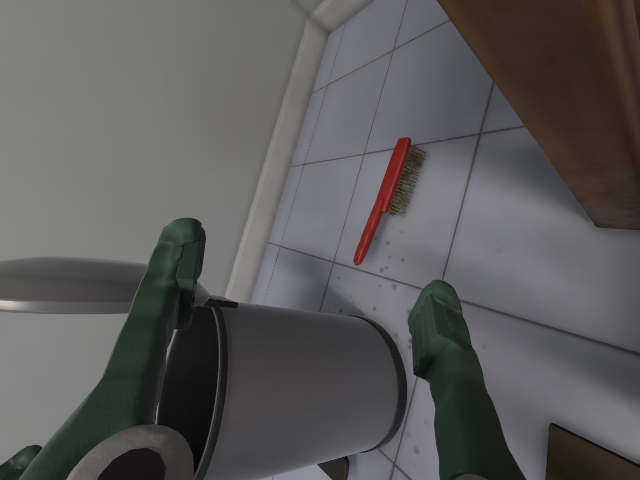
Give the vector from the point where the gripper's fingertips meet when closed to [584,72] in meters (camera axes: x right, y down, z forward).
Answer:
(0.141, -0.105, 0.014)

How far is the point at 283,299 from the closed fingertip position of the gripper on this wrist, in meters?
0.783

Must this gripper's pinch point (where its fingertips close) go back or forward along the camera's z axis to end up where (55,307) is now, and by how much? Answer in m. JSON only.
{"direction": "forward", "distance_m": 0.090}

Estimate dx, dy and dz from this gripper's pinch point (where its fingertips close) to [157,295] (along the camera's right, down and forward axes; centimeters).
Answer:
(-4.5, -0.1, -5.2)

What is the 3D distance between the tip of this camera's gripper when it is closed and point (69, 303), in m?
0.224

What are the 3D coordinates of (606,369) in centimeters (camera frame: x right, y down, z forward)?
(33.0, 14.9, 32.6)

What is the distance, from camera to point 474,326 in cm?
44.6

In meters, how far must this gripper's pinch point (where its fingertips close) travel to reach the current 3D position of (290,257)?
0.794

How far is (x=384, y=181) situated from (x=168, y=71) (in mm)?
732

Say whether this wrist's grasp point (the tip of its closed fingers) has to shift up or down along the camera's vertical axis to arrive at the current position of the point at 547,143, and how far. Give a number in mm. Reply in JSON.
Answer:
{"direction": "up", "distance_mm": 91}

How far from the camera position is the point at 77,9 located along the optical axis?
707mm

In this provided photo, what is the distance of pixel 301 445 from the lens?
1.218 feet

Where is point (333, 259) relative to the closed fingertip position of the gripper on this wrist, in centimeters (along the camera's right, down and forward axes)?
(3.8, 3.5, 61.7)

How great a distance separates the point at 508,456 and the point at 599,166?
0.265 metres

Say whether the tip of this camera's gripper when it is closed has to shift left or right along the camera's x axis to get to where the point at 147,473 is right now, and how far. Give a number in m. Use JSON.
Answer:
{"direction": "left", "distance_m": 0.025}

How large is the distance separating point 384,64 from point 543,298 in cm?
71.3

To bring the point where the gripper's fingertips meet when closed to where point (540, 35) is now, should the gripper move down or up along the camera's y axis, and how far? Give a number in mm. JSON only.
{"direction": "up", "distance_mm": 115}

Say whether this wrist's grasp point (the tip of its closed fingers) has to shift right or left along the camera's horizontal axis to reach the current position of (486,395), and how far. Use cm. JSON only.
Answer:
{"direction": "right", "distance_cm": 5.2}

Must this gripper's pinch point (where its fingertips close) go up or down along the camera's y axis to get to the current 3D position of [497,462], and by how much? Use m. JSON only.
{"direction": "down", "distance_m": 0.035}

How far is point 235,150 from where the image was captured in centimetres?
97.4
